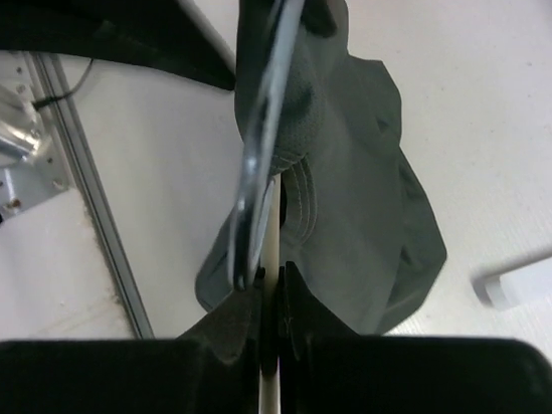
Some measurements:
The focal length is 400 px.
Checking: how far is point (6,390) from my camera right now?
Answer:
1.2 inches
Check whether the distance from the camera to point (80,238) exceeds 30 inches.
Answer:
No
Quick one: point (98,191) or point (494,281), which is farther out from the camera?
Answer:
Point (98,191)
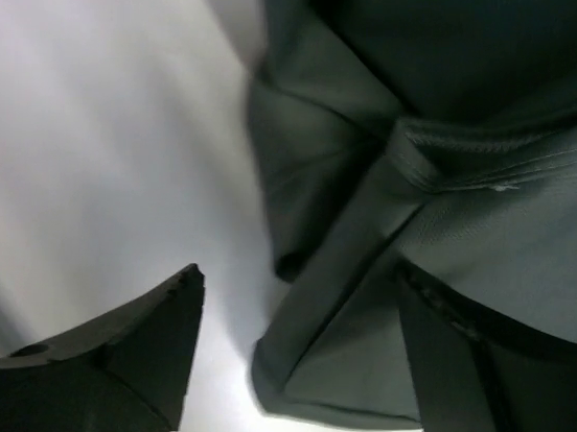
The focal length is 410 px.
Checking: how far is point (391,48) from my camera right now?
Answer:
6.7 inches
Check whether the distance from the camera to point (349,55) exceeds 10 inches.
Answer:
No
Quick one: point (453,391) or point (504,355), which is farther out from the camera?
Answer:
Point (453,391)
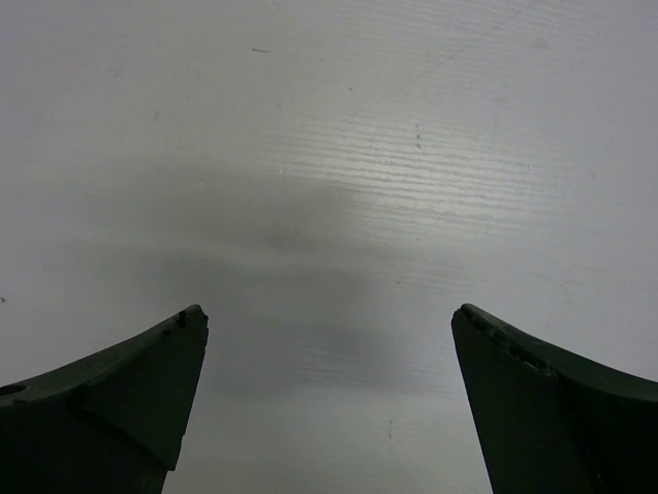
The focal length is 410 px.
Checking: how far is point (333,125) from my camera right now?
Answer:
8.7 inches
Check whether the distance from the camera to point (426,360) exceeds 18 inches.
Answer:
No
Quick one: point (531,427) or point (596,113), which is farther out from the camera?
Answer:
Point (596,113)
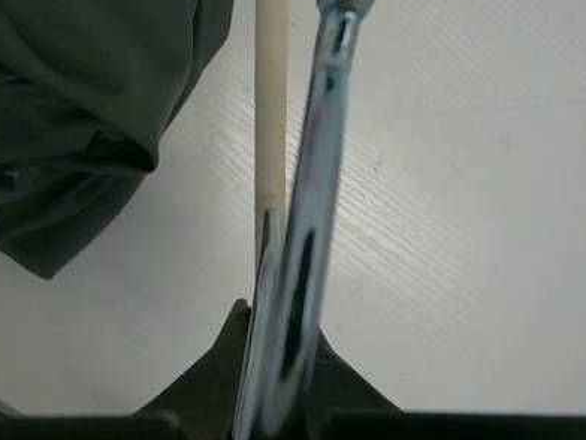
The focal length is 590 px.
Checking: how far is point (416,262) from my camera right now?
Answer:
14.2 inches
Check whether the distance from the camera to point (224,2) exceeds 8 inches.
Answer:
Yes
